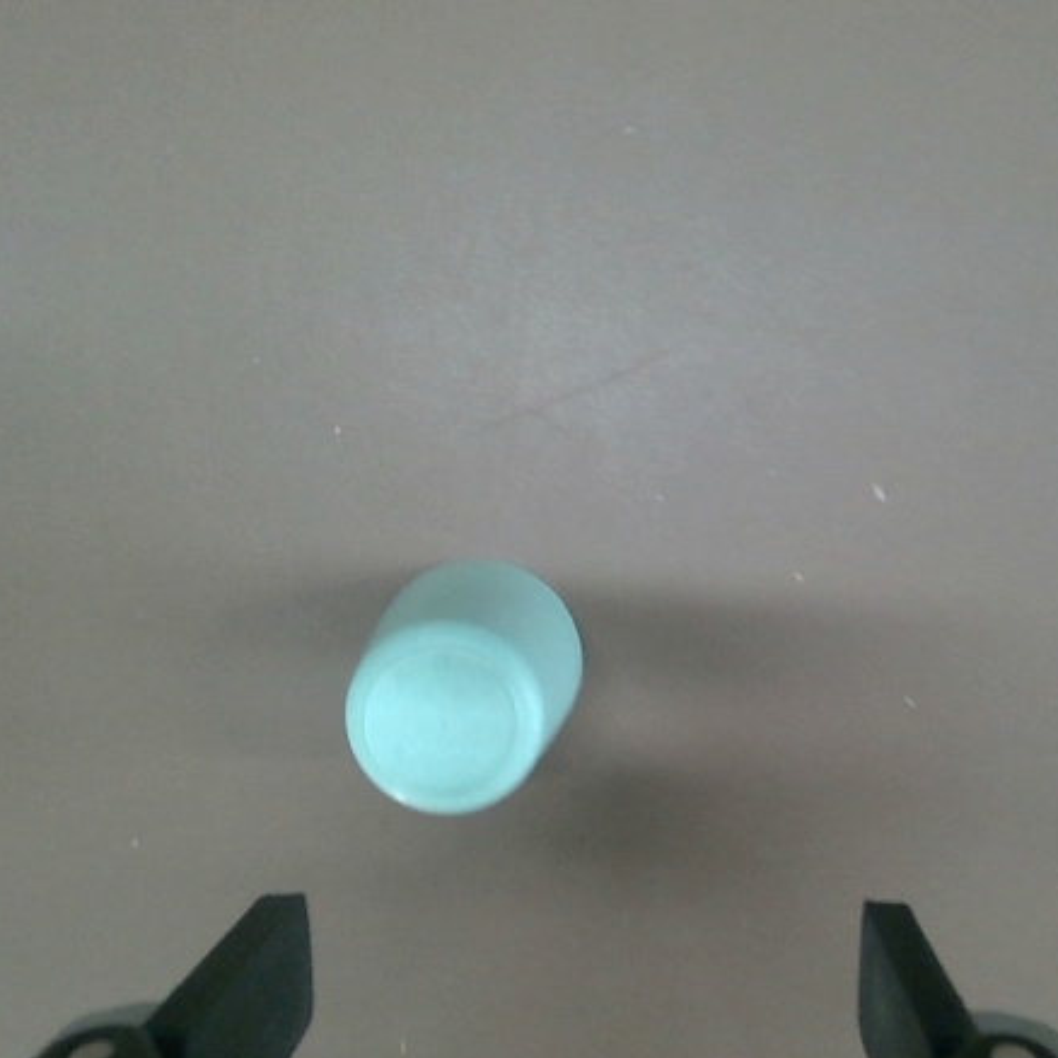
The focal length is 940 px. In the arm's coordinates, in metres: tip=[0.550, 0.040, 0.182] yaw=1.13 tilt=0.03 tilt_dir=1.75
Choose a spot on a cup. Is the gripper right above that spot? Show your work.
Cup: at (464, 687)
Where the gripper would land: (610, 694)
Offset right in the picture: about -0.039 m
Offset up in the picture: about 0.021 m
Picture right, in the arm's axes = (cos(yaw), sin(yaw)) = (cos(1.13), sin(1.13)) = (0.427, 0.904)
Picture up, in the arm's axes = (-sin(yaw), cos(yaw)) = (-0.904, 0.427)
Move = offset right * picture right + offset up * picture up = -0.039 * (0.427, 0.904) + 0.021 * (-0.904, 0.427) = (-0.036, -0.026) m
Goal = tip + move = (0.550, 0.040) + (-0.036, -0.026) = (0.514, 0.014) m
Length of the move = sqrt((-0.036)^2 + (-0.026)^2) = 0.044 m
Lined up (within 0.02 m)? 0.044 >= 0.02, so no
